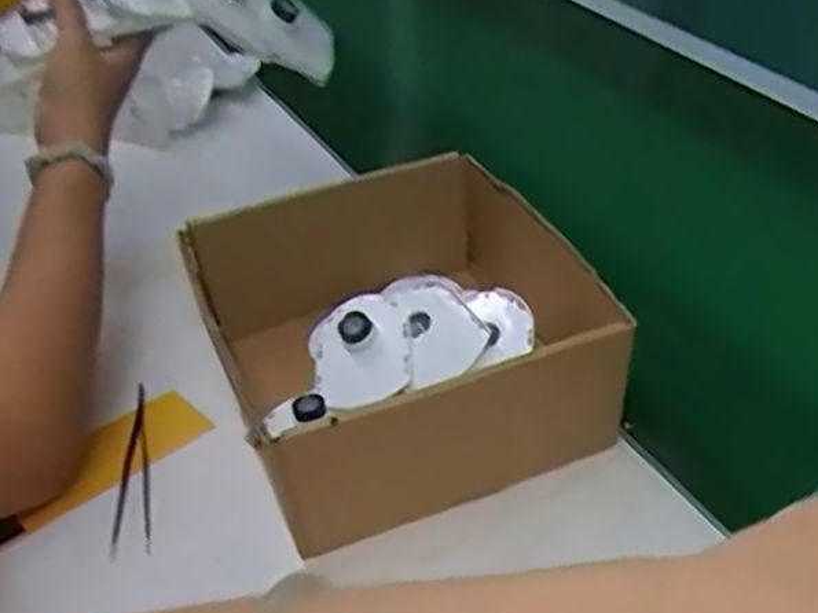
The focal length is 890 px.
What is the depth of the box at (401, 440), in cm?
52.3
